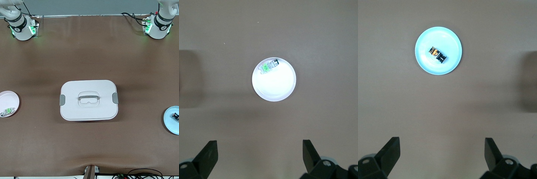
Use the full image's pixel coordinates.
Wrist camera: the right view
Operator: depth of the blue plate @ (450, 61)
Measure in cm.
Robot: 58.4 centimeters.
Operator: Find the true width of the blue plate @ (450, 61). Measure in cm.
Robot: 18.7 centimeters.
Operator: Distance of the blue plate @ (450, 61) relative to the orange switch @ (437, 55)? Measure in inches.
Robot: 2.5 inches.
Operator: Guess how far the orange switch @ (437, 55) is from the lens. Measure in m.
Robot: 0.549 meters.
